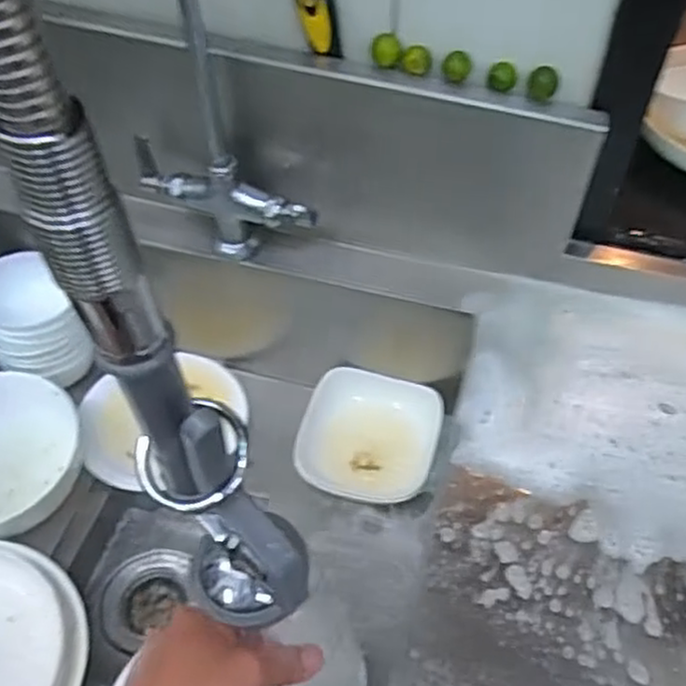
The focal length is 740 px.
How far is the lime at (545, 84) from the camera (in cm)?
64.1
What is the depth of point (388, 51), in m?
0.636
